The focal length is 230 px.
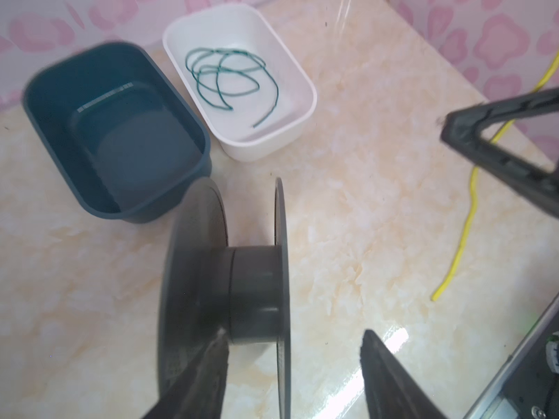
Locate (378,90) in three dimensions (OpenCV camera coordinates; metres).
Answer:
(0.188, -0.211, 0.435)

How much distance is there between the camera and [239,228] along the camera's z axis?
34.2cm

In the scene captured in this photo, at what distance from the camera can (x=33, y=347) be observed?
0.952 feet

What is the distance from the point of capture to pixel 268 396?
27.9 centimetres

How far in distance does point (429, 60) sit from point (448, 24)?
0.102 m

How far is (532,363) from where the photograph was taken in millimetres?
289

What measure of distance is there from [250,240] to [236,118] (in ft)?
0.636

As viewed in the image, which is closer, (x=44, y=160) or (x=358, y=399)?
(x=358, y=399)

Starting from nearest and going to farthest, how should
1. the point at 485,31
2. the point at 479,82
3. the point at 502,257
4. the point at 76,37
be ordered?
the point at 502,257
the point at 76,37
the point at 485,31
the point at 479,82

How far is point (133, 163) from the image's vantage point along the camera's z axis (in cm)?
36.5

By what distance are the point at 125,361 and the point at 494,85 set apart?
77.7 centimetres

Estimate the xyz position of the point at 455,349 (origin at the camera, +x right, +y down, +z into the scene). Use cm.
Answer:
(23.6, 17.6, 30.1)

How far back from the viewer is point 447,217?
360 millimetres

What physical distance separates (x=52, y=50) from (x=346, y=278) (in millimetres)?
565

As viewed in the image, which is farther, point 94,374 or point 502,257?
point 502,257

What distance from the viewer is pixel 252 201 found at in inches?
14.00

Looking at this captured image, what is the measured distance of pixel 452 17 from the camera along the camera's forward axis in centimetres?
47.2

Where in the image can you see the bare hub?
(253, 290)
